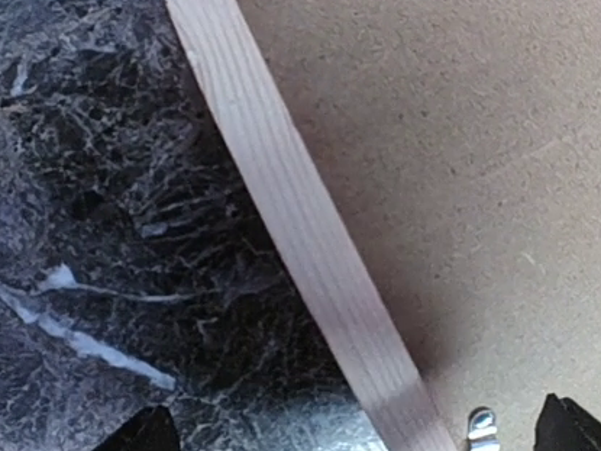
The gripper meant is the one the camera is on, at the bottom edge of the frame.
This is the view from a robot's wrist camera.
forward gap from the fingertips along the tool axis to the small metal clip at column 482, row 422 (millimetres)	21
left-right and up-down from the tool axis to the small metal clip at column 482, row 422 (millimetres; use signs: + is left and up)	(-35, -26)
